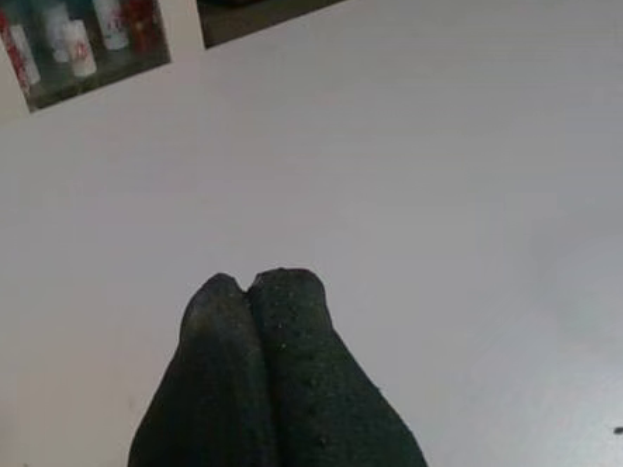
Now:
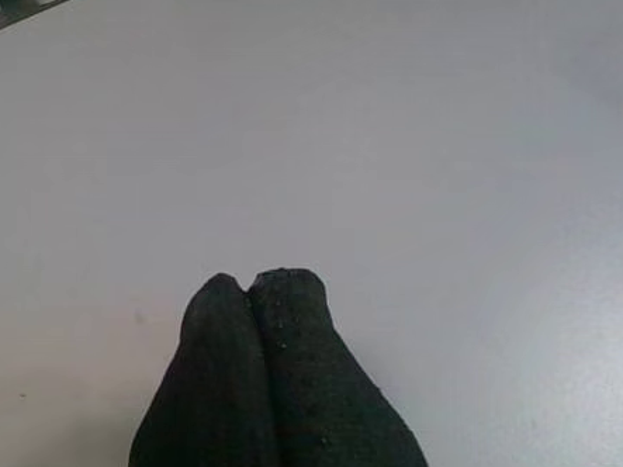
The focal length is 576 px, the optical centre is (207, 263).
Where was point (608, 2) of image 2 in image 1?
[589, 129]
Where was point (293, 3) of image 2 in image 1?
[309, 106]
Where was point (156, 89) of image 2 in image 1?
[180, 178]
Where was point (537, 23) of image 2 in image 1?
[526, 143]
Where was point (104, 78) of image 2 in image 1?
[134, 163]
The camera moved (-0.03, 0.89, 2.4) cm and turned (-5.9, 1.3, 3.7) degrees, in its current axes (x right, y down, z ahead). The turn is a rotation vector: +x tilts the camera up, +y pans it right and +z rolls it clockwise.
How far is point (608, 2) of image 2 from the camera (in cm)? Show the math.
In image 1: (589, 129)
Lens distortion: small
With the camera's turn undone = (589, 129) rotated by (5.9, -1.3, -3.7) degrees = (571, 42)
Shift in y = 42 - 2 = 40 px
Pixels from centre = 42 - 263 = -221 px
Depth = (focal length · move down - pixels from centre · move ahead) / shift = (576 · 0.89 - (-221) · 2.4) / 40 = (512.64 - (-530.4)) / 40 = 1043.04 / 40 = 26.1 cm
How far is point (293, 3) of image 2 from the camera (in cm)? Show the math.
In image 1: (309, 106)
Lens distortion: small
With the camera's turn undone = (309, 106) rotated by (5.9, -1.3, -3.7) degrees = (286, 35)
Shift in y = 35 - 3 = 32 px
Pixels from centre = 35 - 263 = -228 px
Depth = (focal length · move down - pixels from centre · move ahead) / shift = (576 · 0.89 - (-228) · 2.4) / 32 = (512.64 - (-547.2)) / 32 = 1059.84 / 32 = 33.1 cm
